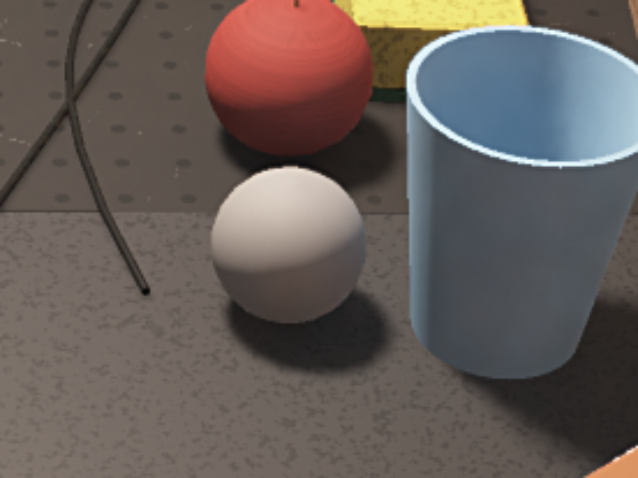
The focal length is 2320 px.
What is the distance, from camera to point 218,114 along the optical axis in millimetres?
927

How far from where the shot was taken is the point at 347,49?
91.3 centimetres

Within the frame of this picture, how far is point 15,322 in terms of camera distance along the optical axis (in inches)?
33.10

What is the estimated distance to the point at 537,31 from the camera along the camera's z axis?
2.758ft

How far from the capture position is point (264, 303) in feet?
2.720
